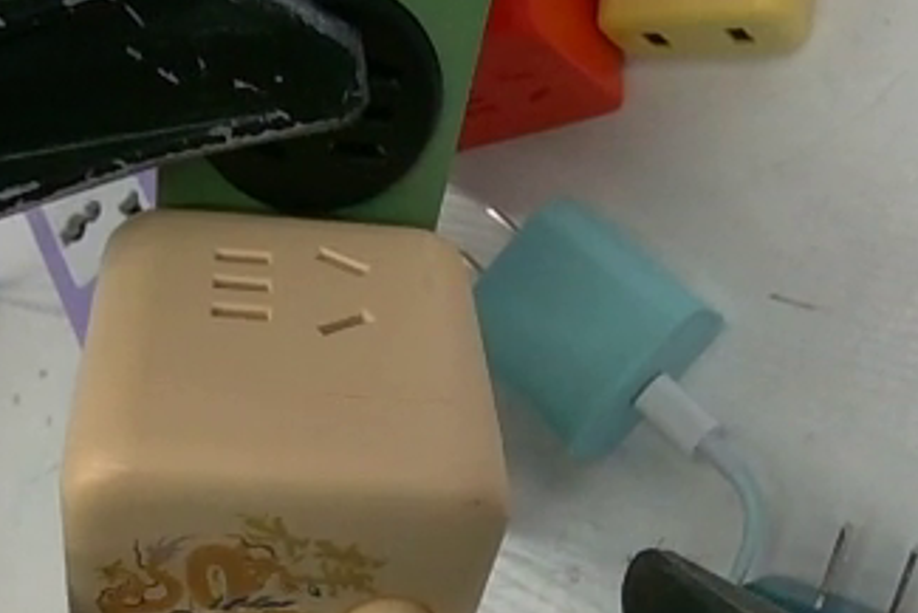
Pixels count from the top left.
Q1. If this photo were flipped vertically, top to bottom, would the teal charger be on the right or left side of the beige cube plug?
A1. Right.

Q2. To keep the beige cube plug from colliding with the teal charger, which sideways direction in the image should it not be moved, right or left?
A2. Right.

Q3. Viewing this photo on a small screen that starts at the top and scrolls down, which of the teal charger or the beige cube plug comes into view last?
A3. The beige cube plug.

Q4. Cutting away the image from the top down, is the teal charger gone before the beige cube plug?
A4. Yes.

